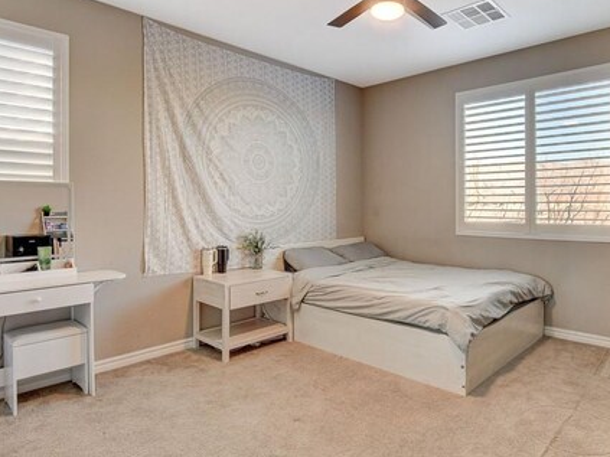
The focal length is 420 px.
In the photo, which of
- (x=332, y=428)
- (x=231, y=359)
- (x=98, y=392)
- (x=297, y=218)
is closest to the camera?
(x=332, y=428)

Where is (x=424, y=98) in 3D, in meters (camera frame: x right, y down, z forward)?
(1.32, -1.43, 4.50)

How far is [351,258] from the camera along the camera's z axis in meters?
4.55

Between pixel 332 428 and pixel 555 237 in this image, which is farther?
pixel 555 237

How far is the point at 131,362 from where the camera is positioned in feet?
11.0

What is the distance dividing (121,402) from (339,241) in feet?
9.01

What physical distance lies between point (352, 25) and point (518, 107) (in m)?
1.75

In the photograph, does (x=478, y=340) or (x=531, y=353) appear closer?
(x=478, y=340)

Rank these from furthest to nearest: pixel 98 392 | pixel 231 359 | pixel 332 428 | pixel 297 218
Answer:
pixel 297 218 → pixel 231 359 → pixel 98 392 → pixel 332 428

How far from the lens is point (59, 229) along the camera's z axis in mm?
2990

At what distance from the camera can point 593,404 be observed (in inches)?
95.9

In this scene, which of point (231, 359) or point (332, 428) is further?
point (231, 359)

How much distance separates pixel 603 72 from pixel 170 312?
404 cm

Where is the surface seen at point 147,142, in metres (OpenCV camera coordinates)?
(-1.19, -0.67, 3.36)

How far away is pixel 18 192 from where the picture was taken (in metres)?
2.89

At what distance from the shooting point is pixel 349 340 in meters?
3.32

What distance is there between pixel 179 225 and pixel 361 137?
2591 millimetres

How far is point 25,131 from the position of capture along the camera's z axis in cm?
288

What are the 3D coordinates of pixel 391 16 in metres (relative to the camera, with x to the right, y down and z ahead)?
(0.50, -1.22, 2.36)

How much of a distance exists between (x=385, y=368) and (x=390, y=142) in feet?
9.02

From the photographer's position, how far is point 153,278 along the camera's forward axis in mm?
3475

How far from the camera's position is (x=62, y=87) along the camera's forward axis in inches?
118

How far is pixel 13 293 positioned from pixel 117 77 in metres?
1.64
